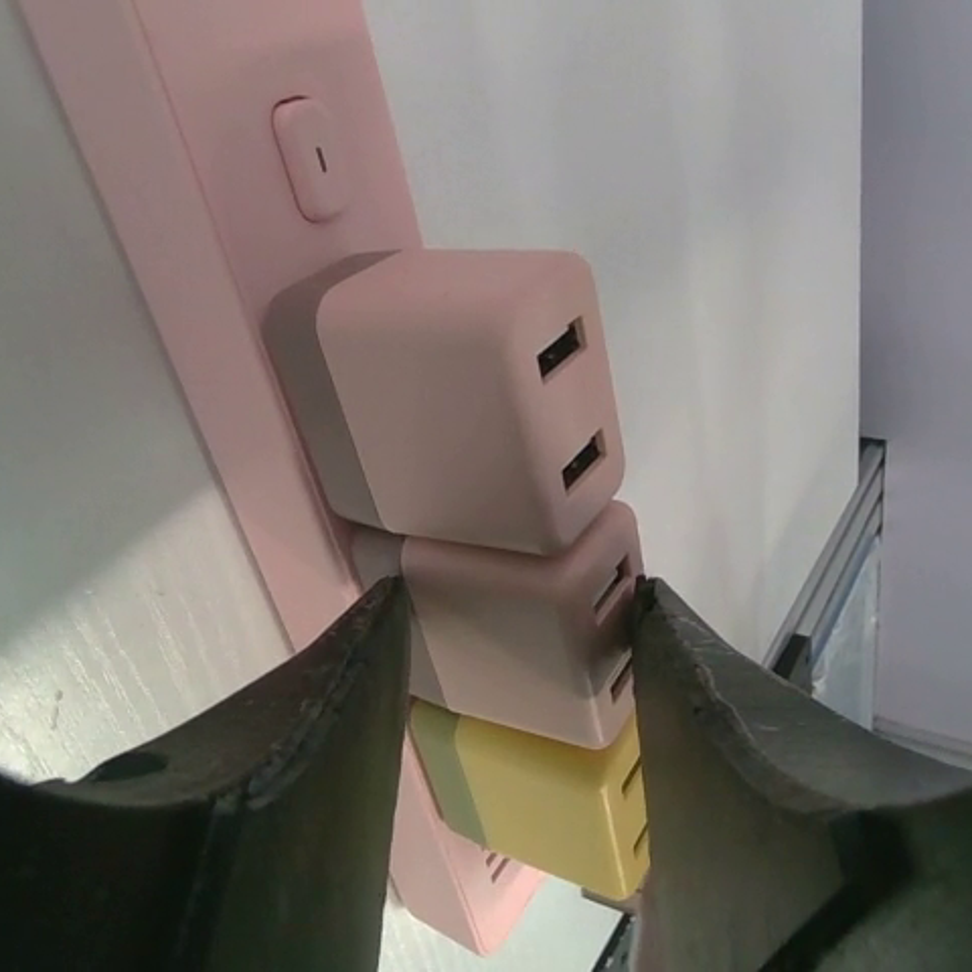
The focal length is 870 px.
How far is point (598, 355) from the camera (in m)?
0.126
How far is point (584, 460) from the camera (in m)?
0.130
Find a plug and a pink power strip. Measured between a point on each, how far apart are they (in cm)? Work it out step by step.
Plug: at (438, 349), depth ≈ 11.5 cm
Pink power strip: at (175, 71), depth ≈ 11.5 cm
Offset in the image plane ≈ 5.1 cm
Depth offset = 11.5 - 11.5 = 0.0 cm
Distance = sqrt(offset in the image plane^2 + depth offset^2) = sqrt(5.1^2 + 0.0^2) = 5.1 cm
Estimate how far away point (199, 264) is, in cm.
12.9
